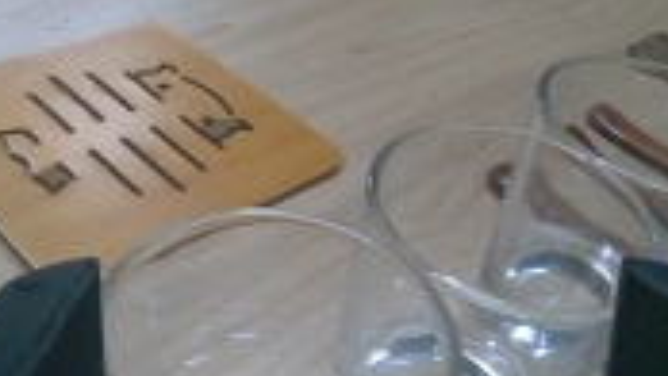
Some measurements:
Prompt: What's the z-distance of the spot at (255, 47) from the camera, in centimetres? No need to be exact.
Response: 42cm

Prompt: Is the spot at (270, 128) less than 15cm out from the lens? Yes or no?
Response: No

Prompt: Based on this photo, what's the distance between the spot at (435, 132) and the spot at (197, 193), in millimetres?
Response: 123mm

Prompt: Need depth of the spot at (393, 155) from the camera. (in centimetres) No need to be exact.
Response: 22cm

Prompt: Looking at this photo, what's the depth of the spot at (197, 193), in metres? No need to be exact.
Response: 0.32m

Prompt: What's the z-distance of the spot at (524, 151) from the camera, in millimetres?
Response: 239mm

